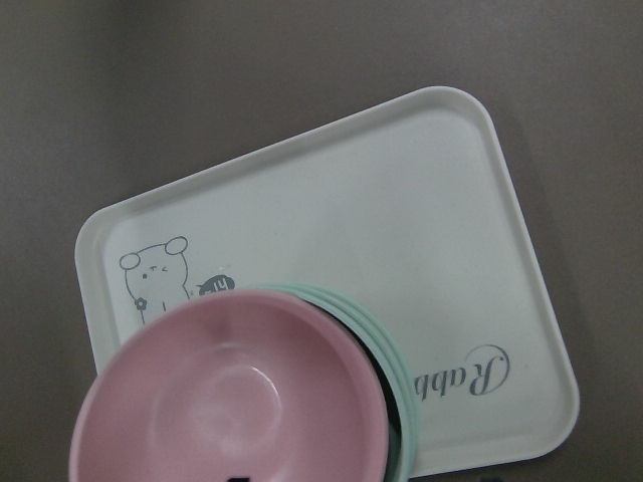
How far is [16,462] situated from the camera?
355mm

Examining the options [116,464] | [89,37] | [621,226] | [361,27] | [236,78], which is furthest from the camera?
[89,37]

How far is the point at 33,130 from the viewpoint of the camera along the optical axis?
372mm

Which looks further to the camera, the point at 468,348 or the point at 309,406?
the point at 468,348

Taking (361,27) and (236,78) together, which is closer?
(361,27)

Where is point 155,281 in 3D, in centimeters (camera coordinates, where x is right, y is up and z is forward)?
(-11.9, -3.0, 33.1)

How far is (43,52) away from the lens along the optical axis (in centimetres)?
37.4

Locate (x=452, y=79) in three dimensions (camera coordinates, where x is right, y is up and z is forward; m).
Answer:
(0.080, 0.098, 0.283)

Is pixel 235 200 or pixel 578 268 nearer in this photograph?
pixel 578 268

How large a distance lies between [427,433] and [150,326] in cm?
16.9

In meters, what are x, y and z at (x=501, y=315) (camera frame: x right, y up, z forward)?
(0.104, -0.044, 0.266)

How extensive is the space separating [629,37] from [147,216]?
32.4 centimetres

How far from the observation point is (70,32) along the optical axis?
368 mm

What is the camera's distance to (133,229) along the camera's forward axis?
13.35 inches

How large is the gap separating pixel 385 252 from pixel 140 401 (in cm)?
16.0

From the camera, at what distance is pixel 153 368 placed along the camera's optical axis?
0.779 ft

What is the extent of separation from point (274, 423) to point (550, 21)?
274 millimetres

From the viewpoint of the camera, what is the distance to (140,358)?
9.20 inches

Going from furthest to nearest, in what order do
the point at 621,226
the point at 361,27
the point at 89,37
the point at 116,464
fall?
1. the point at 89,37
2. the point at 361,27
3. the point at 621,226
4. the point at 116,464

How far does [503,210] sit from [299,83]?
155mm

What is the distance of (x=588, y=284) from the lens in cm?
25.6

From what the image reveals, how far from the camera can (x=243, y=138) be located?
1.050 ft

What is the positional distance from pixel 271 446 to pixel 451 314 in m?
0.125
